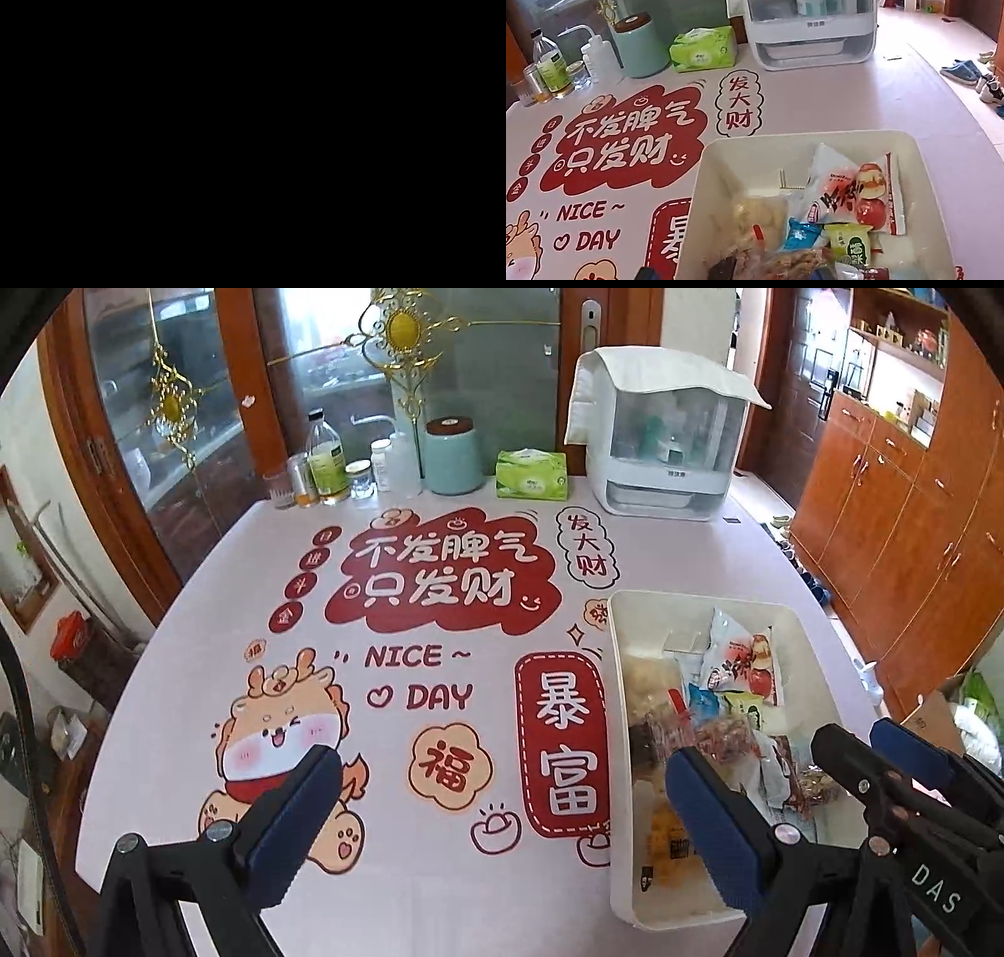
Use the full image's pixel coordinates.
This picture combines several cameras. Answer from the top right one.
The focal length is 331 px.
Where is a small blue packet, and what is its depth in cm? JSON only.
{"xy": [800, 235], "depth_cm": 32.2}
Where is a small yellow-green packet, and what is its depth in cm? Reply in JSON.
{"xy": [852, 243], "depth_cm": 30.7}
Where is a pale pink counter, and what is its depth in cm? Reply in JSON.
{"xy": [920, 97], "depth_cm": 49.0}
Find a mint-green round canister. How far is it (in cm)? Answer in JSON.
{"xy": [641, 45], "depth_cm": 64.9}
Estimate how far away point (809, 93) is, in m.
0.545
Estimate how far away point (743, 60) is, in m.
0.665
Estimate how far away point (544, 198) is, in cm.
50.1
